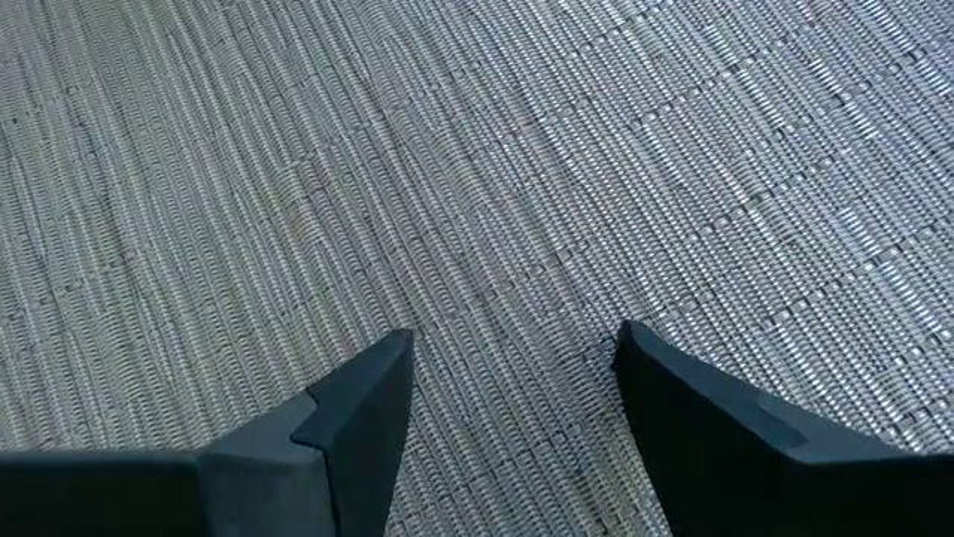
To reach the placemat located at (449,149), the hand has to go left.
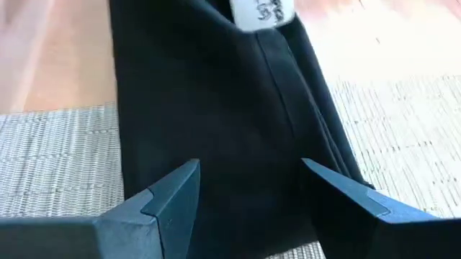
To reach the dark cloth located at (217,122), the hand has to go left.
